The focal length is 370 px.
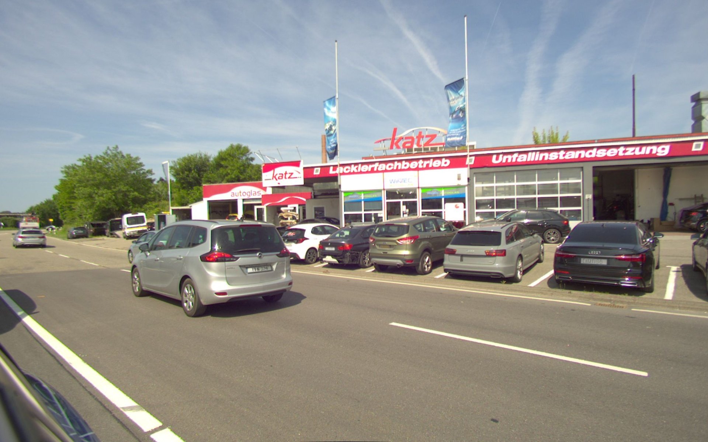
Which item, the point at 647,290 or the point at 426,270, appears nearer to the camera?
the point at 647,290

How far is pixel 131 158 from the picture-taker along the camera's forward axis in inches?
2140

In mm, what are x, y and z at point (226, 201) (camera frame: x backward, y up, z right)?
(-37344, 1826, -12353)

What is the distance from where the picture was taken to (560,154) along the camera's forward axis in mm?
18926

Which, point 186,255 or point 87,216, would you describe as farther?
point 87,216

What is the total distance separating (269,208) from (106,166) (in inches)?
1301

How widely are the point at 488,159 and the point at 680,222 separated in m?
10.9

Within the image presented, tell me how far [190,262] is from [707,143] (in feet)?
74.1

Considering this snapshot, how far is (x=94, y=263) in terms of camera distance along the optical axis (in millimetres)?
16981

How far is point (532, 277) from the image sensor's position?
990cm

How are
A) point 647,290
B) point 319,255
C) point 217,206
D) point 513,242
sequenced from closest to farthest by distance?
point 319,255
point 647,290
point 513,242
point 217,206

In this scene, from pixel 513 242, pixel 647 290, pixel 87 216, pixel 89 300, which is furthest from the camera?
pixel 87 216

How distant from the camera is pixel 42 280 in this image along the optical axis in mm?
11103

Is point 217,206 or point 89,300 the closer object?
point 89,300

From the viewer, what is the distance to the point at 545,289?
26.0 ft

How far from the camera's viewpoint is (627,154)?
1802 cm

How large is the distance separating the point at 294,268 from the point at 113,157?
59.1 metres

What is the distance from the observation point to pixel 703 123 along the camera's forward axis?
27298 millimetres

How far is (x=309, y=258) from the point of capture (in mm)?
5857

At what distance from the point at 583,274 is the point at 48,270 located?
57.3ft

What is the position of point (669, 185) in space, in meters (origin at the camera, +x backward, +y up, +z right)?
(-22.19, 2.00, 19.36)

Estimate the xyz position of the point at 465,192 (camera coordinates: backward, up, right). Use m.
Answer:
(-20.59, 1.50, 6.55)

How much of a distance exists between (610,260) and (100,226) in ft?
198
